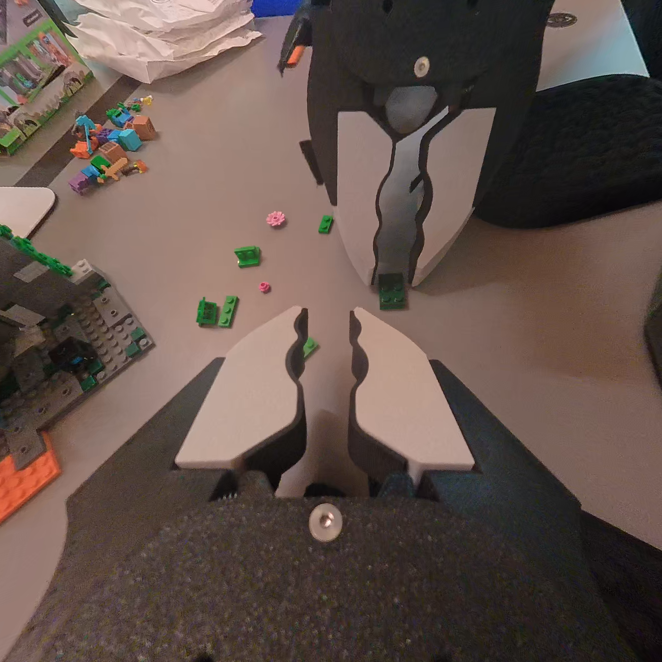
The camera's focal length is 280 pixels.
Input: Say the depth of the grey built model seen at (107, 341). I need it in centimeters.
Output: 19.6 cm
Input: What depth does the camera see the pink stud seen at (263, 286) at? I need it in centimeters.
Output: 19.8 cm
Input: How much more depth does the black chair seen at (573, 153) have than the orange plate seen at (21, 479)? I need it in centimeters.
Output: 3.5 cm
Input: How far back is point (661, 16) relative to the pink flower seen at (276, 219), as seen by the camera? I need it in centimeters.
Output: 34.9 cm
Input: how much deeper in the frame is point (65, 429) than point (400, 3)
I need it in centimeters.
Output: 7.2 cm
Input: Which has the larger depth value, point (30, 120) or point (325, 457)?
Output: point (30, 120)
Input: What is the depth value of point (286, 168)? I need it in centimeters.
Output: 26.0 cm
